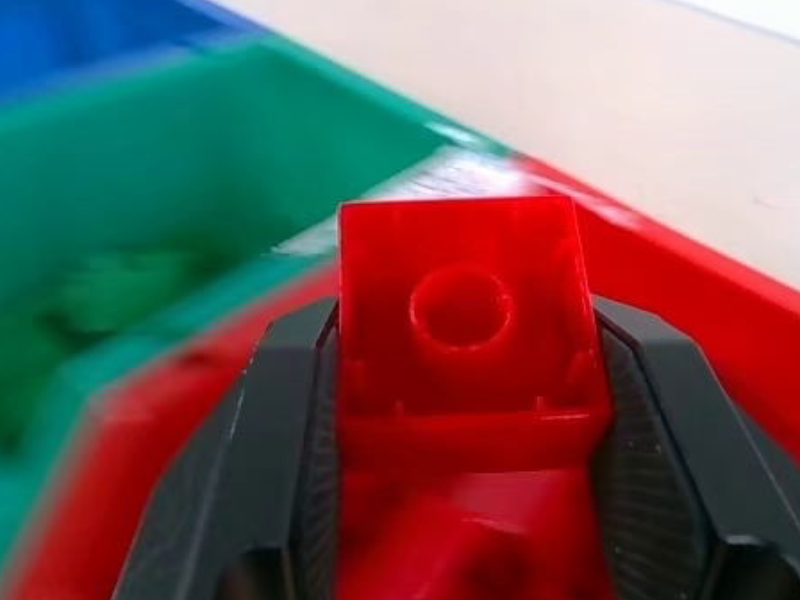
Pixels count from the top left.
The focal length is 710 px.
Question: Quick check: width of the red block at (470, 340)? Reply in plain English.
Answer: roughly 1.2 inches

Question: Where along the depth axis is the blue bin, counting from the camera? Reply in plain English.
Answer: Its depth is about 13.1 inches.

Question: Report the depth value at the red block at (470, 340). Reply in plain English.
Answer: 3.4 inches.

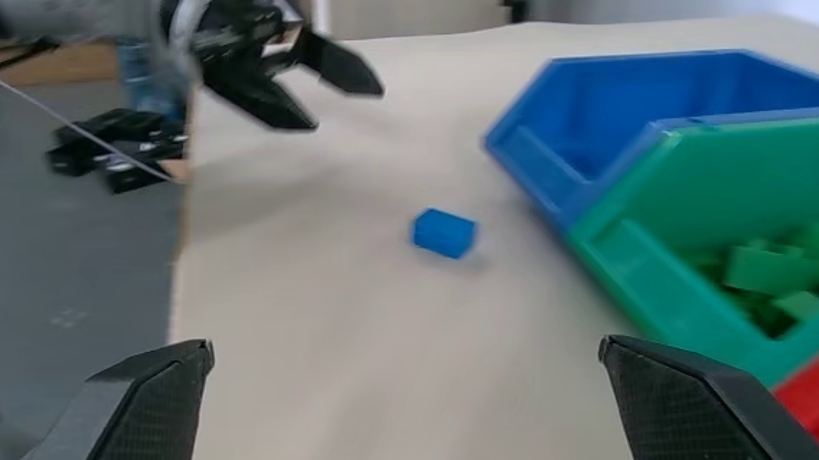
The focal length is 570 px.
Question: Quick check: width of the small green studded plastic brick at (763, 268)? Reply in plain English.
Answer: roughly 0.8 inches

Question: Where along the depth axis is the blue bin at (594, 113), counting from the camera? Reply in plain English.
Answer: Its depth is about 14.2 inches.

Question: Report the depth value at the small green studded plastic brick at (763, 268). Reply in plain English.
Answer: 10.1 inches.

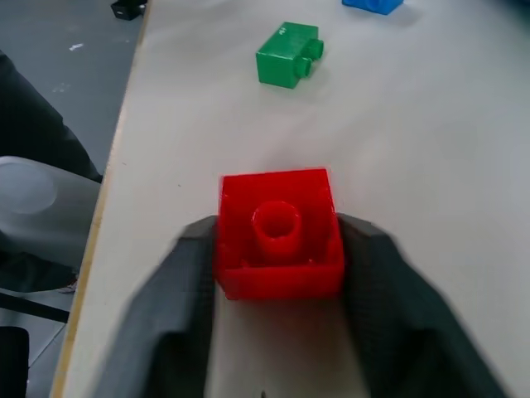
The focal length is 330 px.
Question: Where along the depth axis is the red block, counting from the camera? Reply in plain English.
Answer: Its depth is about 3.3 inches.

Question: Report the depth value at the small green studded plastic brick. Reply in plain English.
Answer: 5.8 inches.

